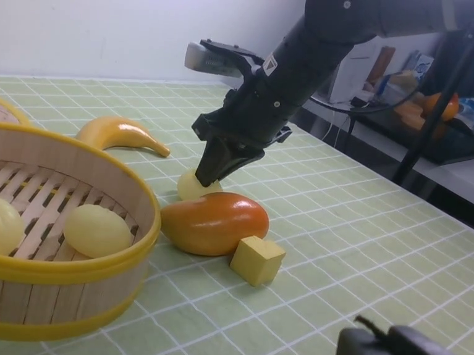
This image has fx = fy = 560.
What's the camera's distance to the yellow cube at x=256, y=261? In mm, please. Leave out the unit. 535
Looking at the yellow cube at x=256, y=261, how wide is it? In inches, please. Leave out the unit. 1.8
